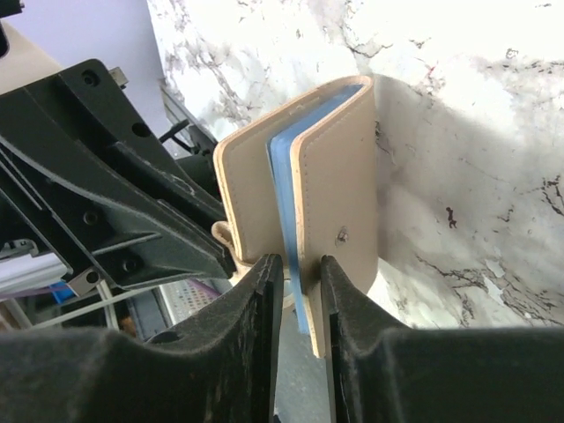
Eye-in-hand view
distance point (x=226, y=264) and point (x=435, y=58)
(A) 7 centimetres
(B) 11 centimetres
(C) 3 centimetres
(D) 5 centimetres
Answer:
B
is point (x=435, y=58) closer than 6.1 centimetres to the camera
(A) Yes
(B) No
Answer:
B
Depth of point (x=230, y=57) from the viewer?
(A) 15 centimetres
(B) 73 centimetres
(C) 33 centimetres
Answer:
C
Is point (x=281, y=233) or point (x=256, y=381) the nearer one?
(A) point (x=281, y=233)
(B) point (x=256, y=381)
Answer:
B
Would you say point (x=183, y=19) lies more than 30 centimetres from where the camera is?
(A) Yes
(B) No
Answer:
A
How much extra distance from the camera does point (x=325, y=74) have compared with point (x=226, y=264)?
(A) 5 centimetres
(B) 3 centimetres
(C) 2 centimetres
Answer:
A
